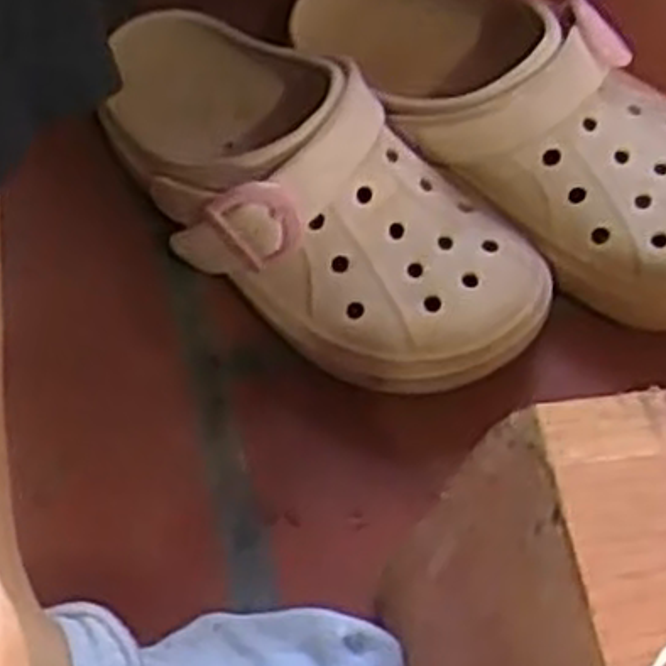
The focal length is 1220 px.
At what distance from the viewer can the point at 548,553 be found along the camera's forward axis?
0.332 m

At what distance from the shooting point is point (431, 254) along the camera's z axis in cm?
54.6

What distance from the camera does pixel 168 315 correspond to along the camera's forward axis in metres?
0.612

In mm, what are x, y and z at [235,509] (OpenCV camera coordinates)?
(-44, 80, 550)

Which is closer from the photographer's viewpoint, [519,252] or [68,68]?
[68,68]

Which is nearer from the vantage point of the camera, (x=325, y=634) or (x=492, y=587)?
(x=492, y=587)

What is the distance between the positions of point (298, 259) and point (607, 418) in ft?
0.749

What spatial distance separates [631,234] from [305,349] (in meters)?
0.155

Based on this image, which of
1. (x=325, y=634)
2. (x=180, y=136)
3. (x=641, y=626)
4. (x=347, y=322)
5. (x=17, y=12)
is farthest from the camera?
(x=180, y=136)

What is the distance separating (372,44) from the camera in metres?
0.633

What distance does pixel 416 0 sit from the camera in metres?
0.617

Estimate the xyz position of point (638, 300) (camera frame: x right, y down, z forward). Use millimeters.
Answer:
(135, -15, 553)

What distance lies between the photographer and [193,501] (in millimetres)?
555

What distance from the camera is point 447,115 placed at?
1.806 ft

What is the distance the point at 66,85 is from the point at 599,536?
226 mm

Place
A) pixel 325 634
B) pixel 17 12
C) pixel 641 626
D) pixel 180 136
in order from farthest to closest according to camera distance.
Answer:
pixel 180 136
pixel 325 634
pixel 17 12
pixel 641 626

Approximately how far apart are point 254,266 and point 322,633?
0.161 metres

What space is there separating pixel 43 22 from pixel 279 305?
0.196 metres

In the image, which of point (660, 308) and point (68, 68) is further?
point (660, 308)

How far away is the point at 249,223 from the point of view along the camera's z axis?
0.526 meters

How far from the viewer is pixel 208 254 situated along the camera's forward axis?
0.557m

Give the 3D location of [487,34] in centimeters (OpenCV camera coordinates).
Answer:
(7.7, -15.0, 61.8)

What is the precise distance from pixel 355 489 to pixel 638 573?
250mm
